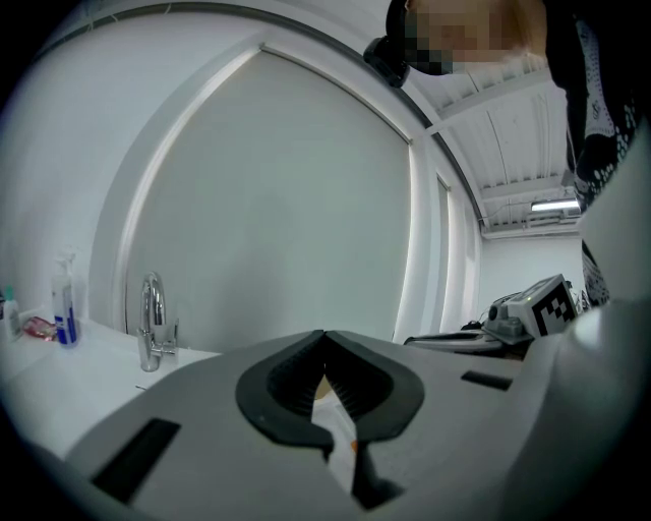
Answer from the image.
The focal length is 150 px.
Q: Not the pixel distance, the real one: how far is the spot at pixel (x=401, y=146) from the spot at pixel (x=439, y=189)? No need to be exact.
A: Approximately 86 cm.
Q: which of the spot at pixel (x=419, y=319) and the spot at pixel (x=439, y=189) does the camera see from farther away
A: The spot at pixel (x=439, y=189).
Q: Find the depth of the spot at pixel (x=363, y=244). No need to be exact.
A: Approximately 87 cm.
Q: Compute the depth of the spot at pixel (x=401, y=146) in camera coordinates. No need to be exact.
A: Approximately 117 cm.
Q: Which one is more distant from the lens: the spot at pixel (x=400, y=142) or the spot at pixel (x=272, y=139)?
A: The spot at pixel (x=400, y=142).
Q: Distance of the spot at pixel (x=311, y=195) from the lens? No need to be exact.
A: Approximately 71 cm.
